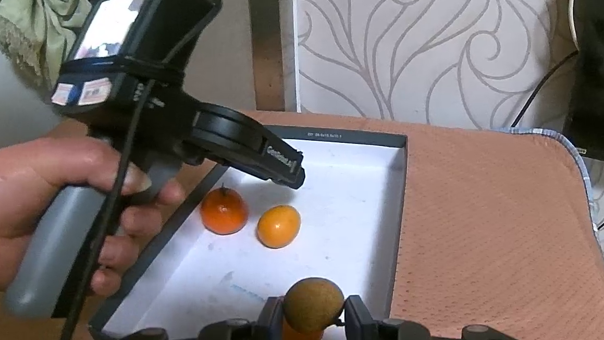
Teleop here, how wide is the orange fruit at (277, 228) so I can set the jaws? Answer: 0.037 meters
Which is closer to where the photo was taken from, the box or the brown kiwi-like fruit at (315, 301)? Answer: the brown kiwi-like fruit
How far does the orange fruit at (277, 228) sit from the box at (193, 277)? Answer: 0.077 meters
